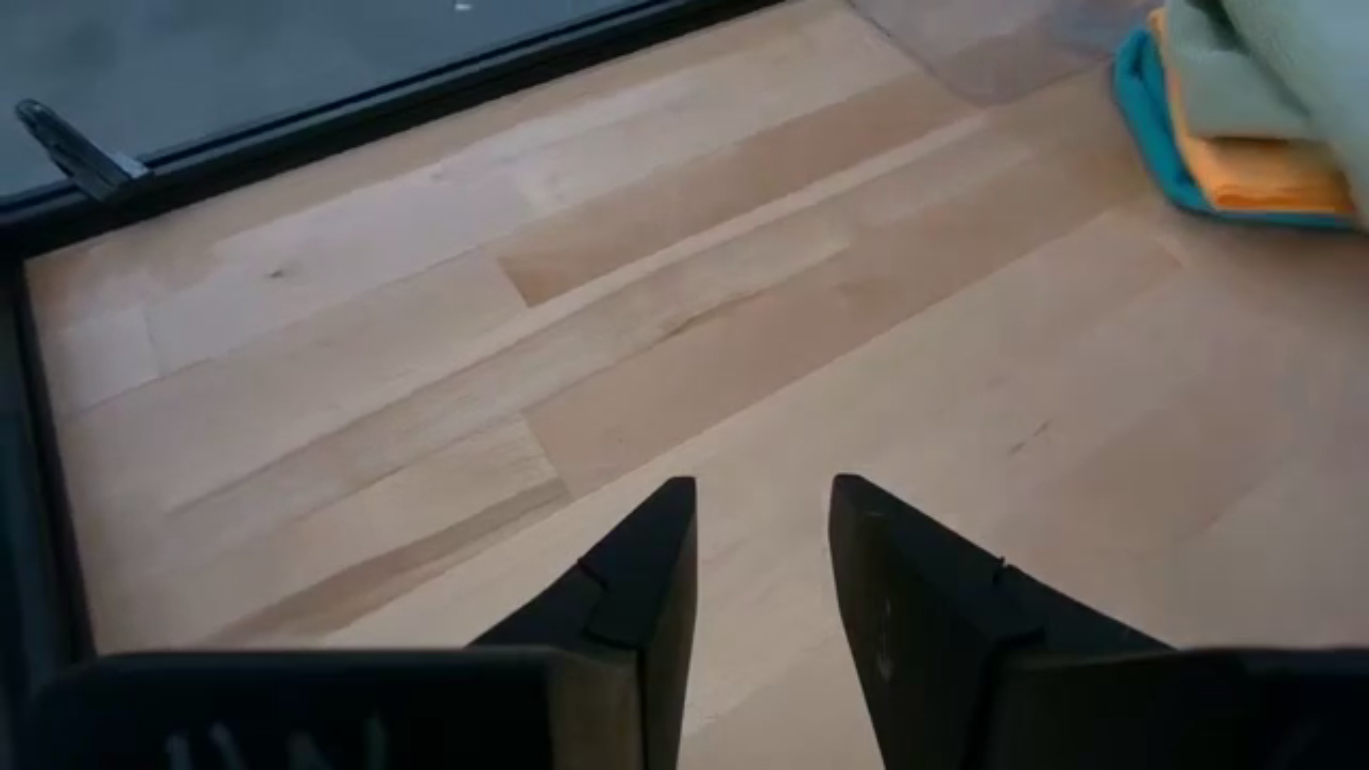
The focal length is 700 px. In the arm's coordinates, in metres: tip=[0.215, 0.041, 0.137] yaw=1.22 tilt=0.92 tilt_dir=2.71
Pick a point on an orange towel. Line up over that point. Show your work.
Orange towel: at (1256, 174)
Where the gripper would land: (675, 686)
Error right in the image: about 0.276 m
Error up in the image: about 0.228 m
Image right, in the arm's axes = (cos(yaw), sin(yaw)) = (cos(1.22), sin(1.22)) = (0.344, 0.939)
Image up, in the arm's axes = (-sin(yaw), cos(yaw)) = (-0.939, 0.344)
Move = error right * image right + error up * image up = 0.276 * (0.344, 0.939) + 0.228 * (-0.939, 0.344) = (-0.119, 0.338) m
New position = tip + move = (0.215, 0.041) + (-0.119, 0.338) = (0.096, 0.379) m
Length of the move = sqrt((-0.119)^2 + 0.338^2) = 0.358 m
Already lined up (within 0.02 m)? 0.358 >= 0.02, so no
